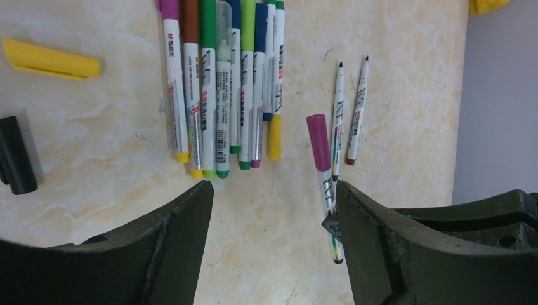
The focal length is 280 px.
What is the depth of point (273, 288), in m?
0.29
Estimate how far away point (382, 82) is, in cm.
37.1
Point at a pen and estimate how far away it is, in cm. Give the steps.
Location: (363, 82)
Edge pixels: (350, 164), (368, 56)
Size in pixels = sqrt((368 - 350)^2 + (164 - 56)^2) = 109 px
Physical size: about 13.6 cm
Depth = focal length * physical size / size in pixels = 280 * 13.6 / 109 = 34.9 cm
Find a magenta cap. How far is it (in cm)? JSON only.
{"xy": [316, 123], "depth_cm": 17.5}
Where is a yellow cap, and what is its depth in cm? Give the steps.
Location: (30, 57)
Edge pixels: (46, 74), (52, 49)
Size in pixels = sqrt((52 - 46)^2 + (74 - 49)^2) = 26 px
Physical size: about 1.4 cm
Depth = focal length * physical size / size in pixels = 280 * 1.4 / 26 = 15.1 cm
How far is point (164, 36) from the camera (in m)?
0.19
